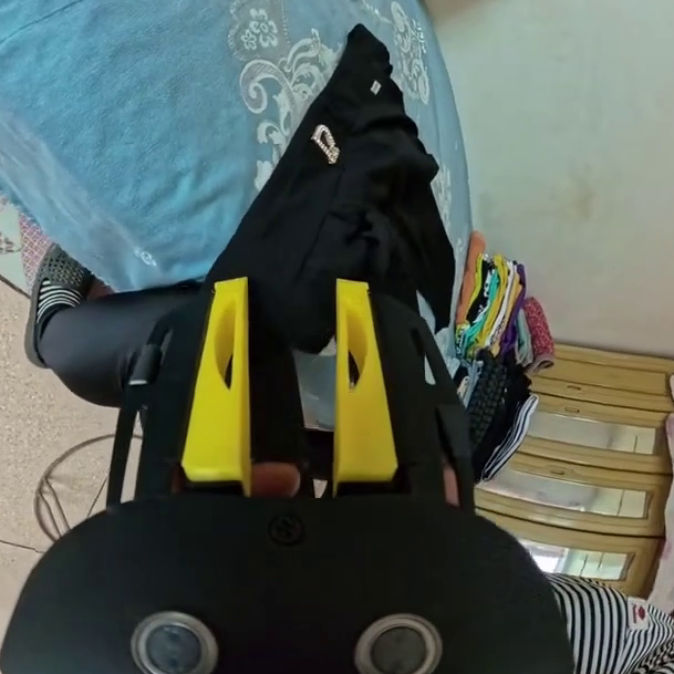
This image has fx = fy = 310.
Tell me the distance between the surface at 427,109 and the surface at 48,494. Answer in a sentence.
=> distance from the surface at 427,109 to the surface at 48,494 is roughly 127.4 centimeters
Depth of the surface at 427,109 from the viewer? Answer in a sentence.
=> The z-distance from the camera to the surface at 427,109 is 56.9 centimeters.
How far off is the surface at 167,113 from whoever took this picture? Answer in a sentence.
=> From the lens, the surface at 167,113 is about 13.3 centimeters away.
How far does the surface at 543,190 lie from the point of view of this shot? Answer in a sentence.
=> The distance from the camera to the surface at 543,190 is 96.9 centimeters.
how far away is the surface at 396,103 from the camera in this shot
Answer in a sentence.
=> From the viewpoint of this photo, the surface at 396,103 is 38.5 centimeters away.
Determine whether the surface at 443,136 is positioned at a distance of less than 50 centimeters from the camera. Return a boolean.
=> False
